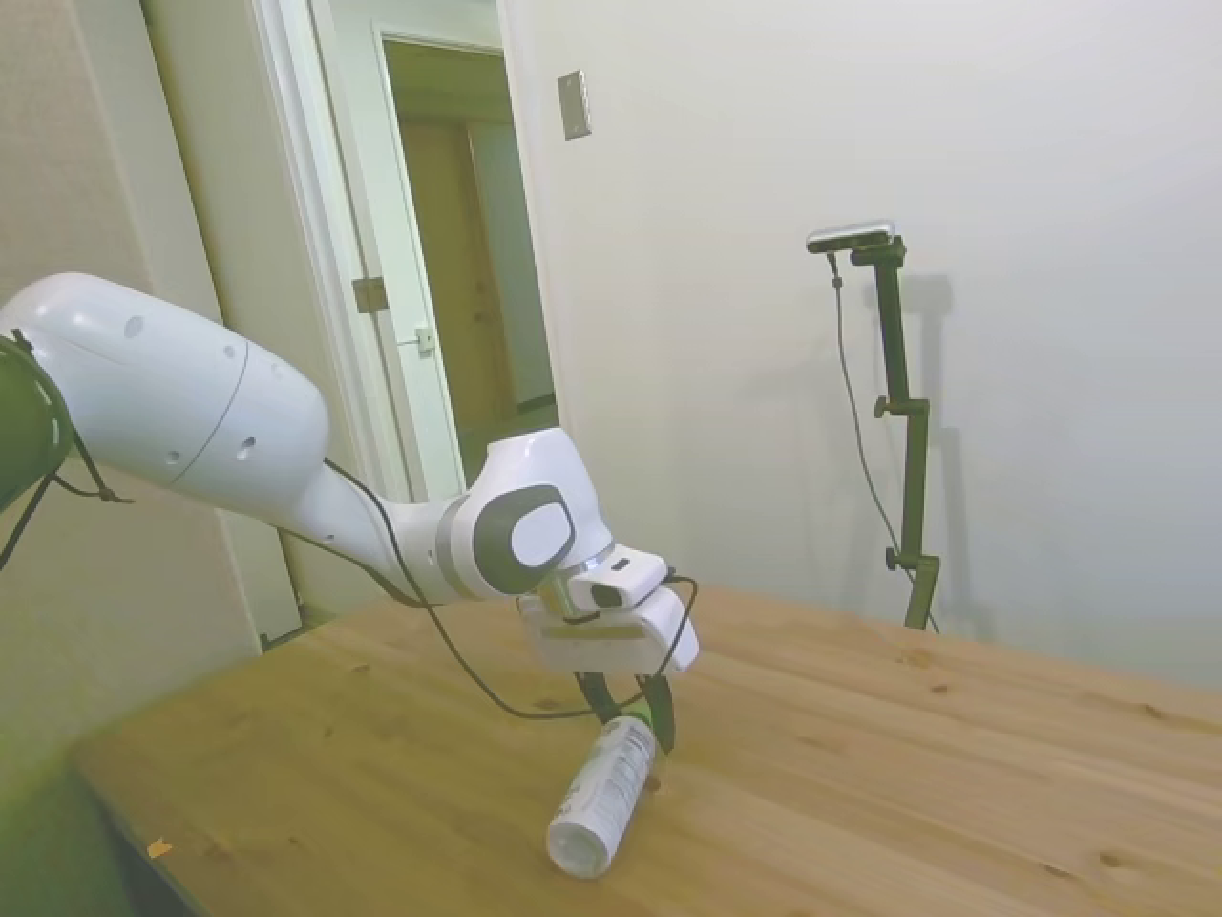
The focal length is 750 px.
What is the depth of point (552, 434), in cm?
69.1
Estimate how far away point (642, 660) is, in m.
0.70
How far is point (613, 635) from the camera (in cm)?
71.5
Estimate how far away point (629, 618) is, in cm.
68.5
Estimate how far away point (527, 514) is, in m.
0.62
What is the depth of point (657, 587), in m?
0.70
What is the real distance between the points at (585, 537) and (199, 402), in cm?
35.2
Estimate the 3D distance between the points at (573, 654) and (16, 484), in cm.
50.6
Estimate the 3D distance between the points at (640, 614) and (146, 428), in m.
0.41
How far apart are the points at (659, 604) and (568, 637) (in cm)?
12.6
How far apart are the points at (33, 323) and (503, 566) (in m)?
0.34
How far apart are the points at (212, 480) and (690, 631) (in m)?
0.42
